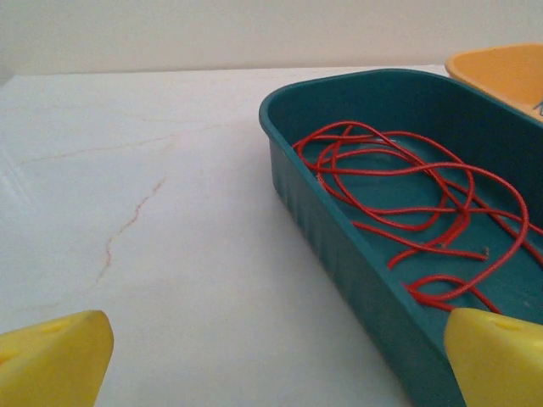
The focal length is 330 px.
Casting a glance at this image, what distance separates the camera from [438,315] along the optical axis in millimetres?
179

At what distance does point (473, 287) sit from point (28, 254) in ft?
0.884

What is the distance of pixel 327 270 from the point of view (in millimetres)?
196

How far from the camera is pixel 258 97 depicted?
37.1 centimetres

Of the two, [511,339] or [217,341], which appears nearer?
[511,339]

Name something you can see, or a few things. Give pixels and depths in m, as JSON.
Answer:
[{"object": "orange bin", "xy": [501, 76], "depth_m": 0.329}, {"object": "teal bin", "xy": [338, 246], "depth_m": 0.160}]

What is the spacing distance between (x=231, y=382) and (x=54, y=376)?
0.331 feet

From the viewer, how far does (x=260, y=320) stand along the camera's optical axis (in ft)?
0.590

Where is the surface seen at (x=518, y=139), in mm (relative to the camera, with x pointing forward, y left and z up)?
(217, -162, 42)

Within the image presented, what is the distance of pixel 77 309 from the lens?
7.18 inches

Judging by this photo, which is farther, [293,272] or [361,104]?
[361,104]

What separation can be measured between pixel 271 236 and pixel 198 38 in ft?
0.975

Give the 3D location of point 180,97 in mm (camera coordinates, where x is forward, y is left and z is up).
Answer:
(366, 101, 116)

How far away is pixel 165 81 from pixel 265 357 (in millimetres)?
342

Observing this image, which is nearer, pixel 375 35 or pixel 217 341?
pixel 217 341

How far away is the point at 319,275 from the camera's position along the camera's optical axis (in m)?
0.201

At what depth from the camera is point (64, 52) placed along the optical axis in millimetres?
390

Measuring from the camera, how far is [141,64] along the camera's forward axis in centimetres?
41.2
